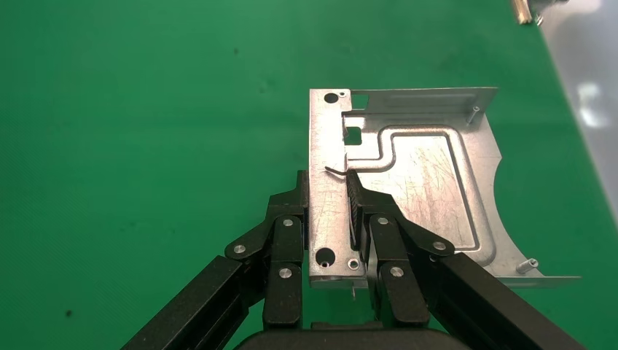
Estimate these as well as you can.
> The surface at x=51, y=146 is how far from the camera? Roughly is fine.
Roughly 8 in
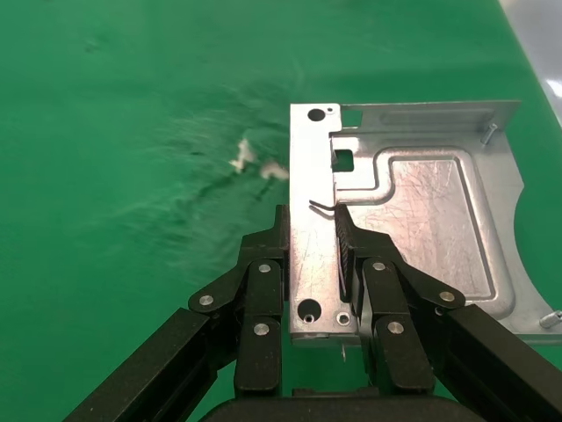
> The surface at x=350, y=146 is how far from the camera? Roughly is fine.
Roughly 7 in
